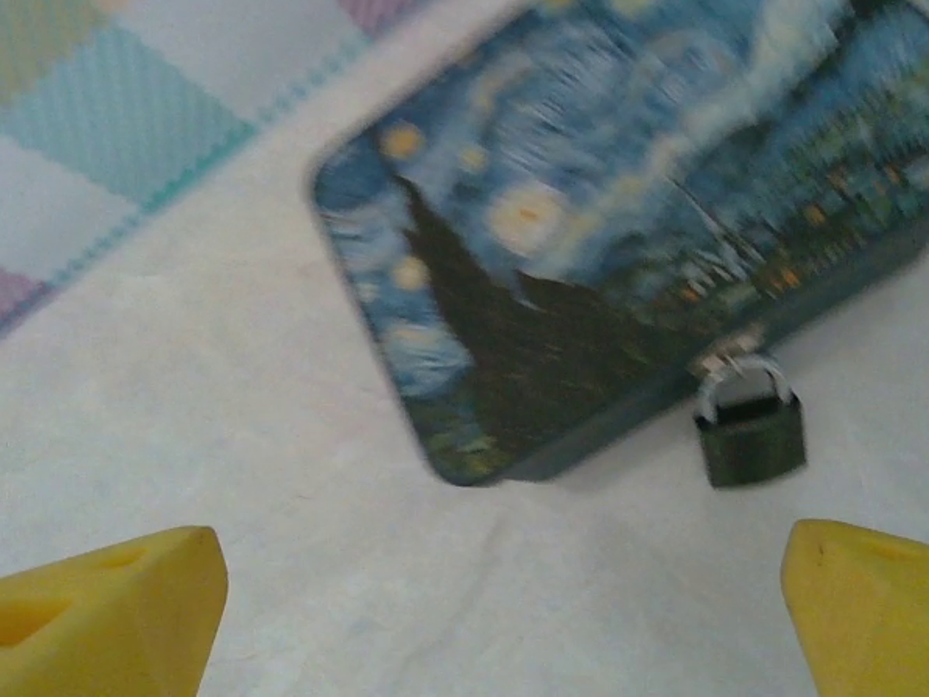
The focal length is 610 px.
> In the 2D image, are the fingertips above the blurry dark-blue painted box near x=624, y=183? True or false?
False
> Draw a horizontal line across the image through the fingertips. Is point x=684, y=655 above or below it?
Below
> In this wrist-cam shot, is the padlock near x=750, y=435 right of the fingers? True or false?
True
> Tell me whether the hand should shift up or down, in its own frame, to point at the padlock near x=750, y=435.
Down
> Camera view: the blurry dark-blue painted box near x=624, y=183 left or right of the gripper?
Right
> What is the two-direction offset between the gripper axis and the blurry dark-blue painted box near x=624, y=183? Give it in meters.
0.035 m to the right, 0.033 m up
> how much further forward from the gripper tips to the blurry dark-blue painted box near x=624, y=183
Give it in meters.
Approx. 0.103 m
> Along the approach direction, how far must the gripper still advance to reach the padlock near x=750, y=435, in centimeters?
Approx. 8.5 cm
